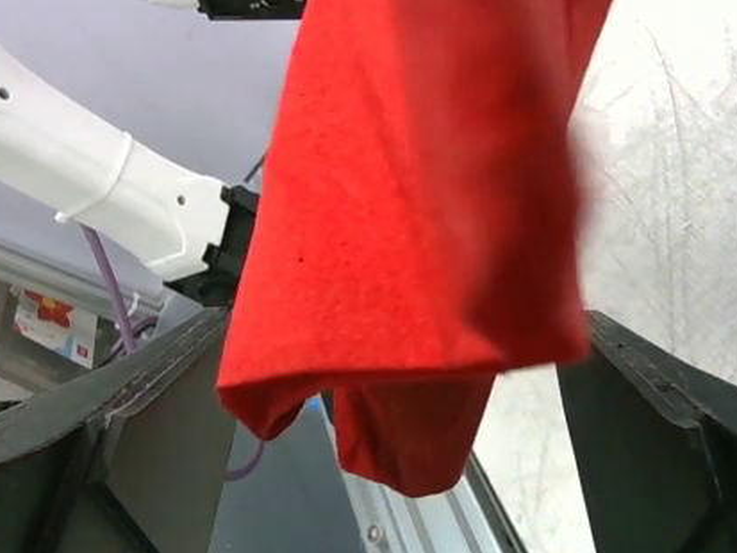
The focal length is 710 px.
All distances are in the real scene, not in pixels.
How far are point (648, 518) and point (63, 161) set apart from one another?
394mm

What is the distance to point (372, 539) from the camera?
471mm

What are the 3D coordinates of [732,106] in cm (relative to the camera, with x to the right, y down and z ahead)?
(20.9, -9.7, 38.5)

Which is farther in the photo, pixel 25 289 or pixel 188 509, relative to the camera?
pixel 25 289

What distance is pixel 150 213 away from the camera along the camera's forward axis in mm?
448

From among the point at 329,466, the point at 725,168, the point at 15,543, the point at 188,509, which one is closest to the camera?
the point at 15,543

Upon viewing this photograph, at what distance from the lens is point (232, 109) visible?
0.769 meters

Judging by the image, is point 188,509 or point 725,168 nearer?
point 188,509

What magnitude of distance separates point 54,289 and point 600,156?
0.642 metres

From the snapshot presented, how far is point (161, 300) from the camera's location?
83.1 cm

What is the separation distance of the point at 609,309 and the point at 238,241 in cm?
24.7

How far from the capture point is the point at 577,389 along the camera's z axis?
0.452 ft

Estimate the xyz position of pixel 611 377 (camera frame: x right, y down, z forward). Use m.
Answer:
(0.039, 0.016, 0.112)

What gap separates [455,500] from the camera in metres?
0.432

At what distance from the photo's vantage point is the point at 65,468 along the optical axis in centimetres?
7.5

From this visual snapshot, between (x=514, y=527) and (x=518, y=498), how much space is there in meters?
0.015

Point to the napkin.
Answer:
(439, 122)

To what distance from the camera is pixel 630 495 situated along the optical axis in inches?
4.10
